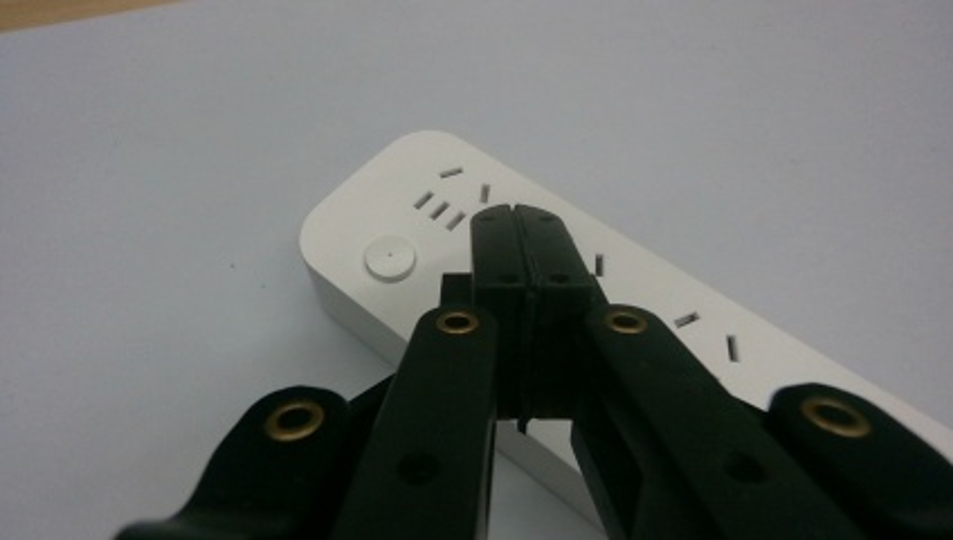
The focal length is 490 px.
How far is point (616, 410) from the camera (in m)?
0.067
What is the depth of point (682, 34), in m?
0.255
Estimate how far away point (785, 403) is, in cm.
6.3
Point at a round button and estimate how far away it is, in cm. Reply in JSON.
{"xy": [389, 259], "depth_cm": 13.8}
